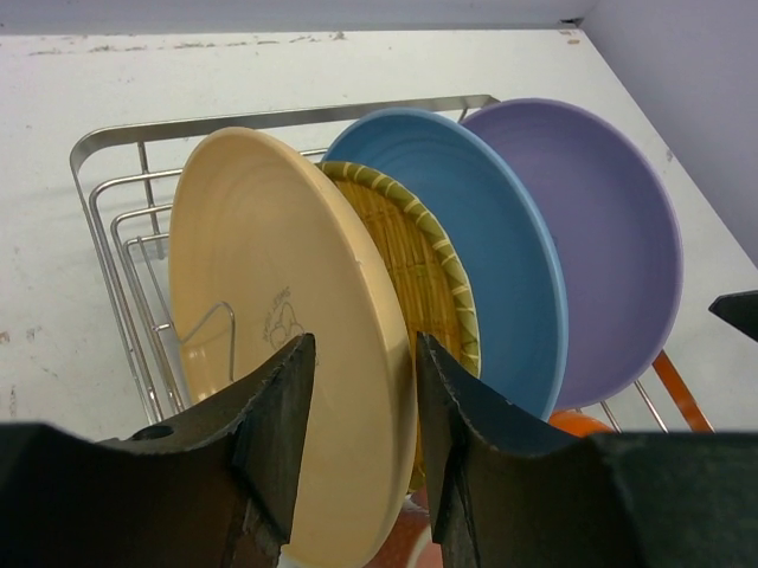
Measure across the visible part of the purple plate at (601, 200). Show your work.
Actual span ≈ 16.2 cm
Opposite edges: (546, 101), (637, 376)
Span in the image = √((637 − 546)² + (376 − 101)²) = 290 px
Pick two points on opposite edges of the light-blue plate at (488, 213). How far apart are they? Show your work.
Actual span ≈ 15.1 cm
Opposite edges: (380, 110), (564, 370)
Span in the image = √((564 − 380)² + (370 − 110)²) = 319 px
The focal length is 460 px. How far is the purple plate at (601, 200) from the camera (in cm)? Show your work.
Distance = focal length × actual span / span in the image = 460 × 16.2 / 290 = 25.7 cm
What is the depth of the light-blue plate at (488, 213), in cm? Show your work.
Distance = focal length × actual span / span in the image = 460 × 15.1 / 319 = 21.8 cm
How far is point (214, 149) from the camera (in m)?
0.20
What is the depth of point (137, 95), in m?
0.37
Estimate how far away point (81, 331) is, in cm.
28.8
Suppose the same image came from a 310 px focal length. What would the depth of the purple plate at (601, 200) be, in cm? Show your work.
Distance = focal length × actual span / span in the image = 310 × 16.2 / 290 = 17.3 cm
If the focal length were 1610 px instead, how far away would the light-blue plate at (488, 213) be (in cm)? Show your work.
Distance = focal length × actual span / span in the image = 1610 × 15.1 / 319 = 76.2 cm
